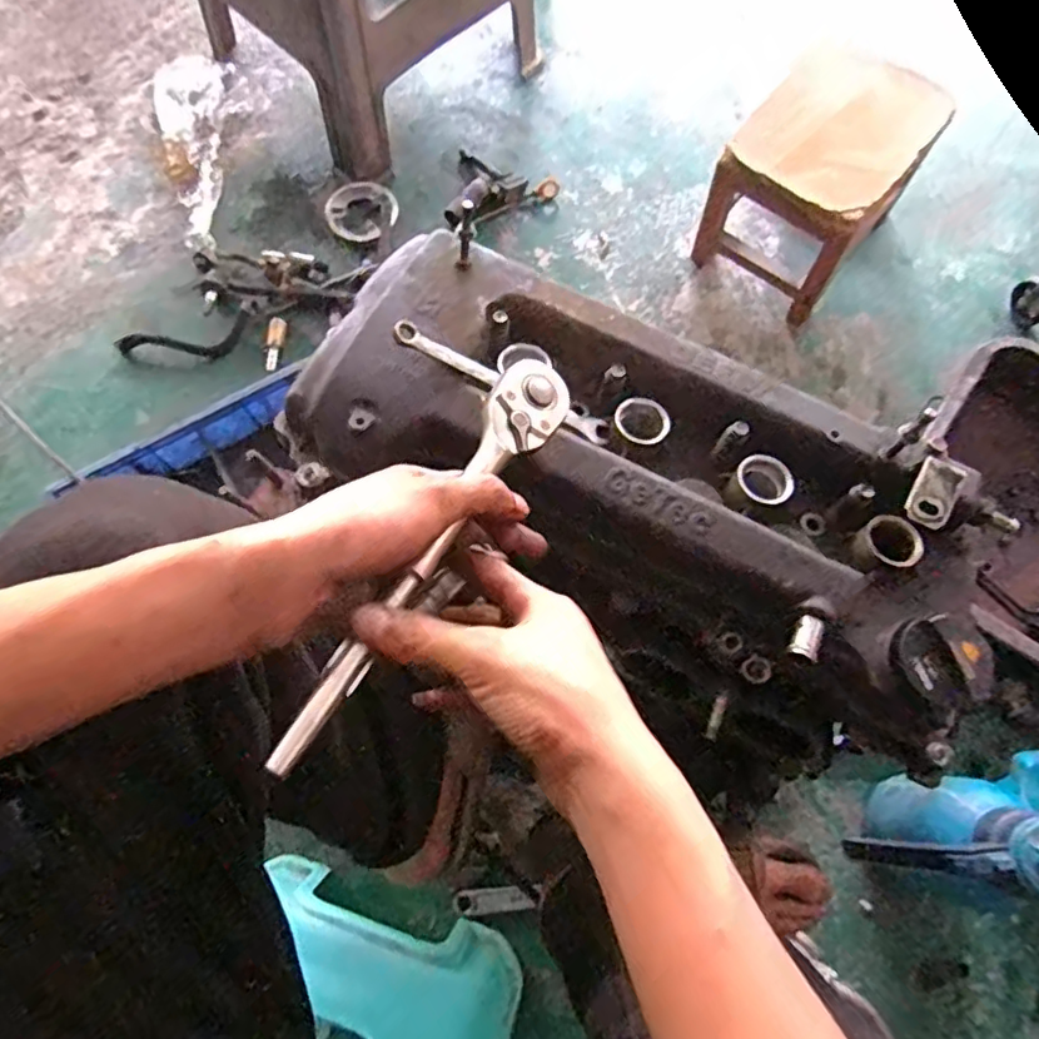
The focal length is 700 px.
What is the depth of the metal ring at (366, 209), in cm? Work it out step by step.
Edge pixels: (323, 213), (399, 213)
Actual span ≈ 13.4 cm
Apparent span = 399 - 323 = 76 px
Distance = focal length * actual span / apparent span = 700 * 13.4 / 76 = 123.4 cm
